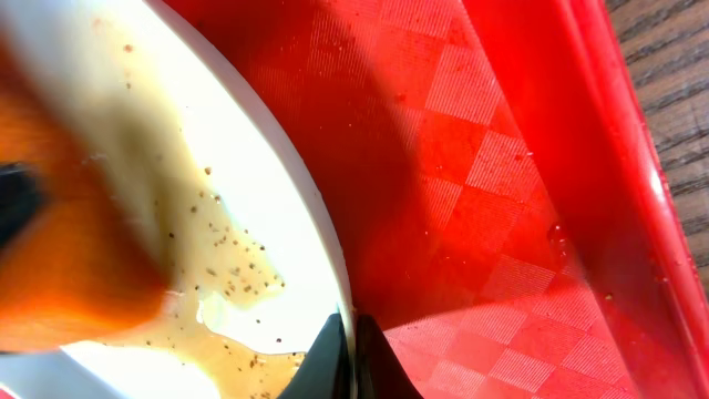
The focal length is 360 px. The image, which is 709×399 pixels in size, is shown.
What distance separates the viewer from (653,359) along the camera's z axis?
0.254 feet

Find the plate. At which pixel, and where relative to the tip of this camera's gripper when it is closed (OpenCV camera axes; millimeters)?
[222,190], offset (-32, -37, -5)

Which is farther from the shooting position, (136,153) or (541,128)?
(136,153)

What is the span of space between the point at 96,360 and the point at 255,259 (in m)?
0.101

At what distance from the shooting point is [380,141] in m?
0.076

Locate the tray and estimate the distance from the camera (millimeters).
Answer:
(486, 190), 73 millimeters

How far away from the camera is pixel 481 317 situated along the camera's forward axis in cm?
8.8

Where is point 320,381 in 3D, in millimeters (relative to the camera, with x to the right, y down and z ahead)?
(-5, 31, 60)

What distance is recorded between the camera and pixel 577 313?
79 mm

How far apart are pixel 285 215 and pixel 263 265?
0.019 meters

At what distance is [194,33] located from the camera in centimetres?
7.7

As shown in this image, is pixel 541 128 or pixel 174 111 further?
pixel 174 111

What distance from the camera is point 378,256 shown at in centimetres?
8.9

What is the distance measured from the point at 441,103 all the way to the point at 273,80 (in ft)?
0.117

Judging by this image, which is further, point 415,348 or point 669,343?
point 415,348

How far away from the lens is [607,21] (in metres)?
0.057

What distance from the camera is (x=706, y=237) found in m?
0.067

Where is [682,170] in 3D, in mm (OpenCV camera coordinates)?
(59, -5, 63)

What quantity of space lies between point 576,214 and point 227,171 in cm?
7.6
